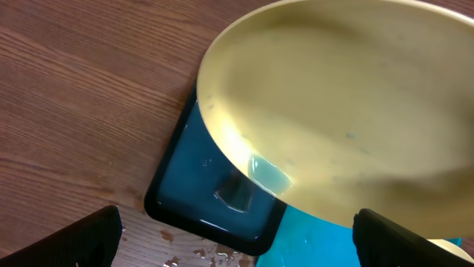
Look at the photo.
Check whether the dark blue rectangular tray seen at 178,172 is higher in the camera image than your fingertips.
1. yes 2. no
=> 1. yes
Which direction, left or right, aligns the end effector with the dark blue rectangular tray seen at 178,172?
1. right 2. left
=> 2. left
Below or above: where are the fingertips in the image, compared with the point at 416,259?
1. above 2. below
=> 1. above
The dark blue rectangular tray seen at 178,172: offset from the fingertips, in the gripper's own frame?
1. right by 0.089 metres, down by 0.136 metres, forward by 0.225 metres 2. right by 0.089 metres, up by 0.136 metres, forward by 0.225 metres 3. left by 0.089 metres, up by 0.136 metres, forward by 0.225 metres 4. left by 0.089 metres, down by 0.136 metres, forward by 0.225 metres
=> 4. left by 0.089 metres, down by 0.136 metres, forward by 0.225 metres
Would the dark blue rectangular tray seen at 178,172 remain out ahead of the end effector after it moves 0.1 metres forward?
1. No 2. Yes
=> 2. Yes
